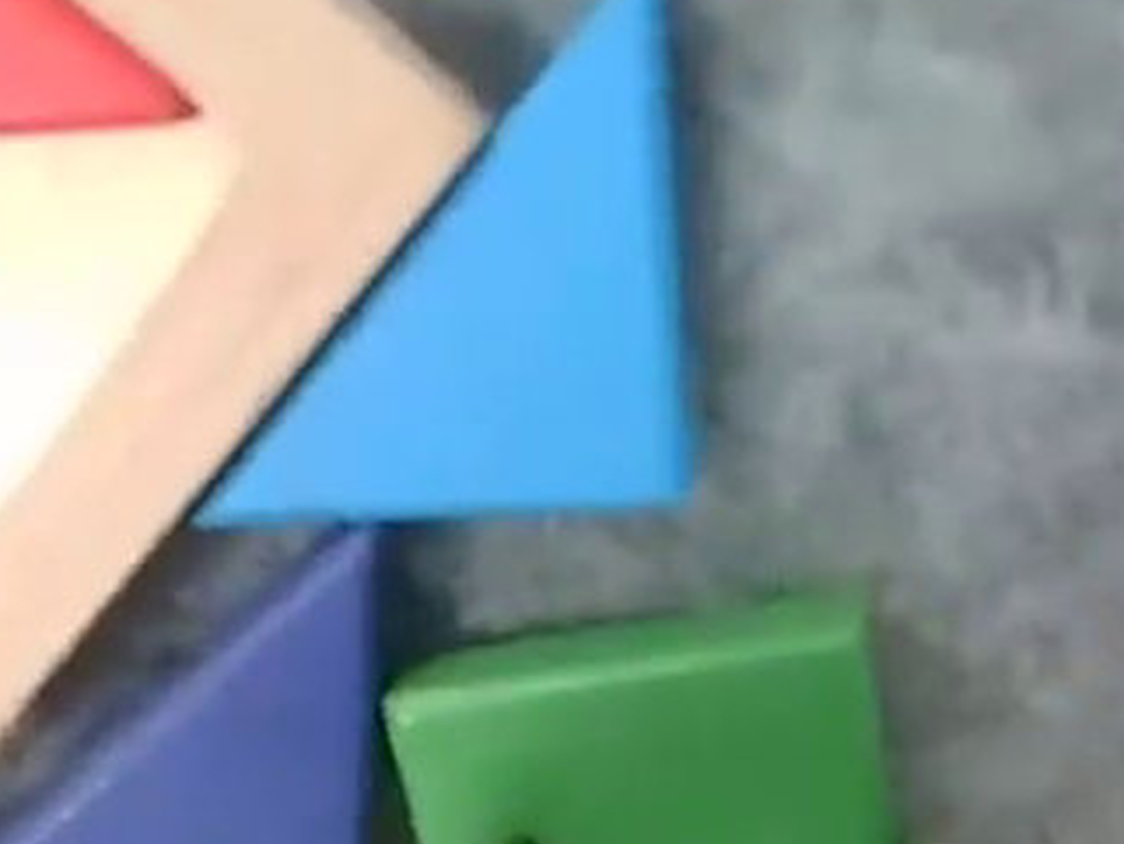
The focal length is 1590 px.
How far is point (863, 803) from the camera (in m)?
0.115
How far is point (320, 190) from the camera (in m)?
0.096
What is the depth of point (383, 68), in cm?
9.3
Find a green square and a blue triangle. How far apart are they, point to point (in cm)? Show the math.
Green square: at (660, 807), depth ~ 11.6 cm
Blue triangle: at (523, 334), depth ~ 10.1 cm
Offset in the image plane ~ 3.3 cm
Depth offset = 11.6 - 10.1 = 1.5 cm
Total distance = sqrt(offset in the image plane**2 + depth offset**2) = sqrt(3.3**2 + 1.5**2) = 3.6 cm
